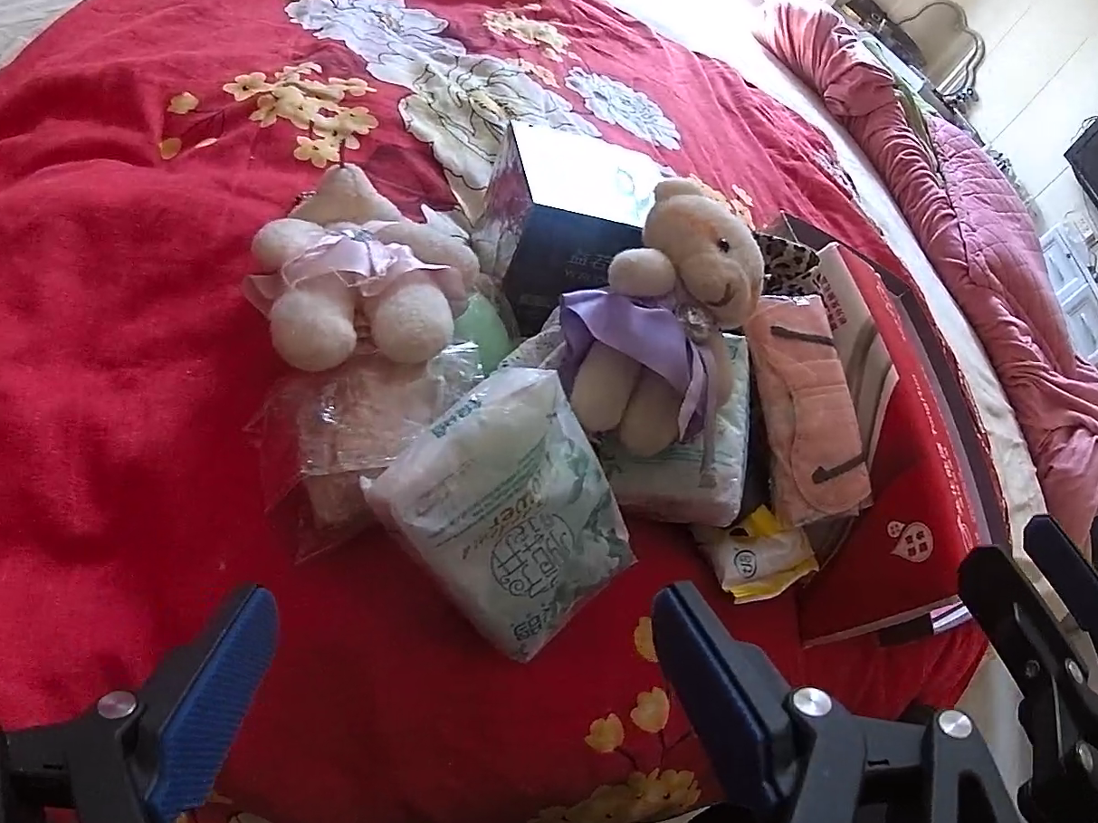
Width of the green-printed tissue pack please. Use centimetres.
5.7 cm
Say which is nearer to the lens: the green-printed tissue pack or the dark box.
the green-printed tissue pack
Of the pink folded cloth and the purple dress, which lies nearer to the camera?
the purple dress
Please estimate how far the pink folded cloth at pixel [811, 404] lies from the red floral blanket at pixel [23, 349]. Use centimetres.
29.7 cm
